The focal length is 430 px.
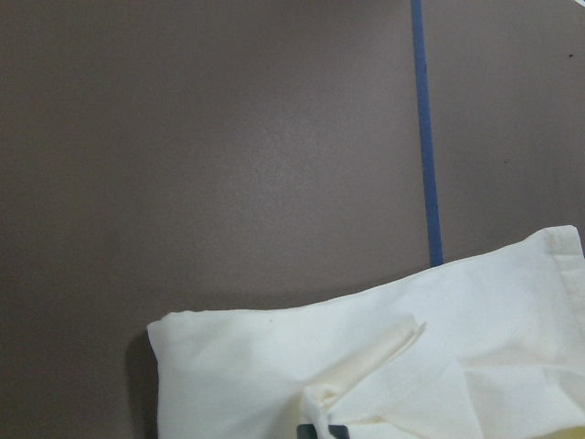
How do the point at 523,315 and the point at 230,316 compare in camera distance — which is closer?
the point at 230,316

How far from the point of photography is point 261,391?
0.174 meters

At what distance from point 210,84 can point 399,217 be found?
12.8 centimetres

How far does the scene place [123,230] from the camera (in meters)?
0.178

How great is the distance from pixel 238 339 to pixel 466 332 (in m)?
0.134

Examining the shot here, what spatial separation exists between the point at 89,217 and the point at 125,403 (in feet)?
0.245

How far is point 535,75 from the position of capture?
14.11 inches

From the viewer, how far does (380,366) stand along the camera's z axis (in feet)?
0.665

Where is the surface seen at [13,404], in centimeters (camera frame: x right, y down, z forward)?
(-9.7, 6.3, 14.6)

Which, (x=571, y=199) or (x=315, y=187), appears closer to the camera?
(x=315, y=187)

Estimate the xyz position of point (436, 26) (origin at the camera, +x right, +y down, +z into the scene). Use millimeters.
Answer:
(106, -145, 315)

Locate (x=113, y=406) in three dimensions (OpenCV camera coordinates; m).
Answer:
(-0.067, 0.069, 0.159)

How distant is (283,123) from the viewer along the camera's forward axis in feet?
0.754

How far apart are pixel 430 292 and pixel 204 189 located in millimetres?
135

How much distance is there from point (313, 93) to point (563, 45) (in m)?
0.300

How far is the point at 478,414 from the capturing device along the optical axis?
218 millimetres

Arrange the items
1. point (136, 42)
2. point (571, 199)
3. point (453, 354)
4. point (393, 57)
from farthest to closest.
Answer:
point (571, 199), point (393, 57), point (453, 354), point (136, 42)

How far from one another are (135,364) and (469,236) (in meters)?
0.206

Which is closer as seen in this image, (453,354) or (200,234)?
(200,234)

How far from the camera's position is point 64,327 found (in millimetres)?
159

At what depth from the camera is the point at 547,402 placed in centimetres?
23.8

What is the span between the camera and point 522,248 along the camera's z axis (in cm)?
28.4

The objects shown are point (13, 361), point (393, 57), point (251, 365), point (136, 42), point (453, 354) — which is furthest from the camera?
point (393, 57)
